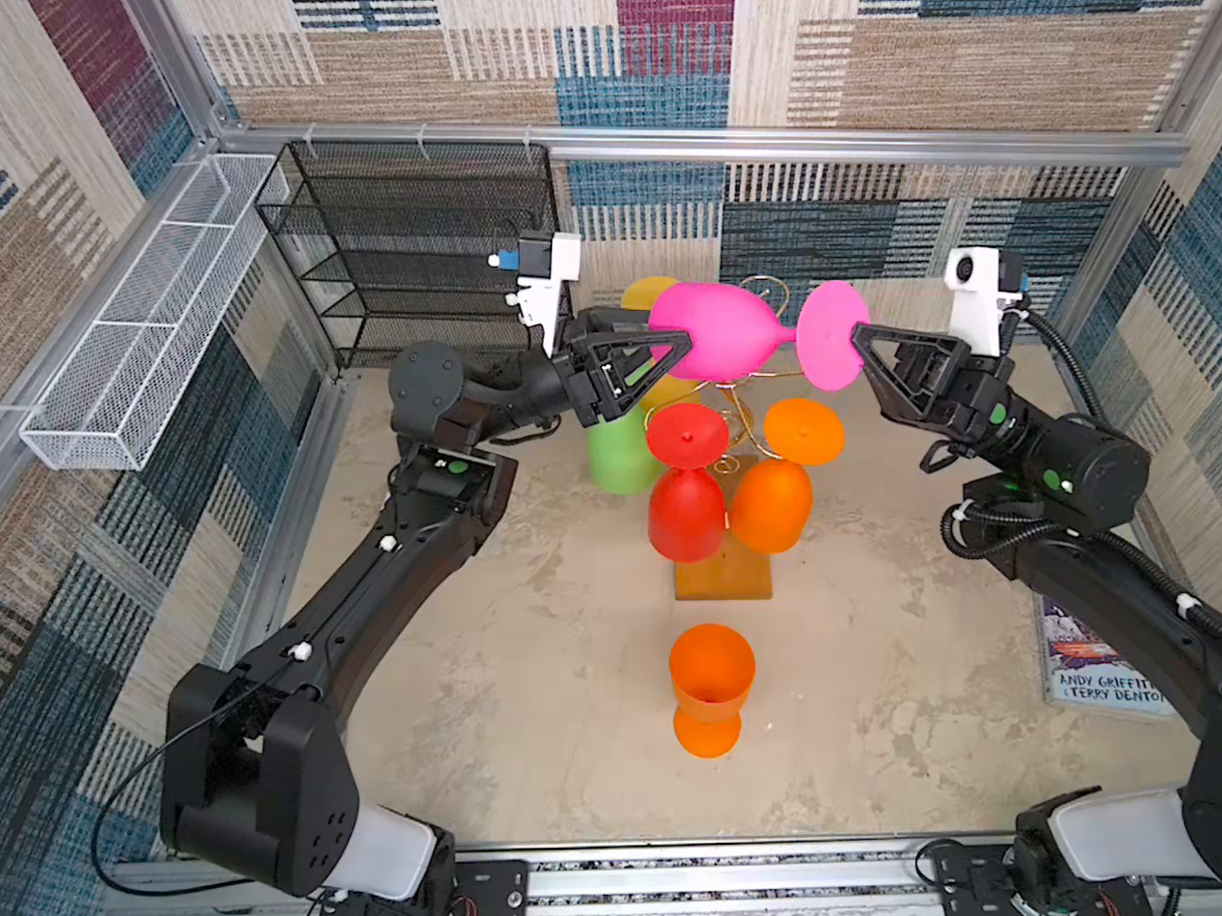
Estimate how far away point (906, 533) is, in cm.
102.1
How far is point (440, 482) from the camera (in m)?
0.592
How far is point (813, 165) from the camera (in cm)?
103.2
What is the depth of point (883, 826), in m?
0.796
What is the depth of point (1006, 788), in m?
0.819
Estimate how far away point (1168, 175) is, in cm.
100.3
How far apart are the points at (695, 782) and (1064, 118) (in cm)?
93.1
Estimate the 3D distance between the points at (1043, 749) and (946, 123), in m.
0.763
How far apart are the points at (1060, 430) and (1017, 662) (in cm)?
47.4
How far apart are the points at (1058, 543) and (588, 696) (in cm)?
55.3
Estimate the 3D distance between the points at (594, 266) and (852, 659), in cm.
66.4
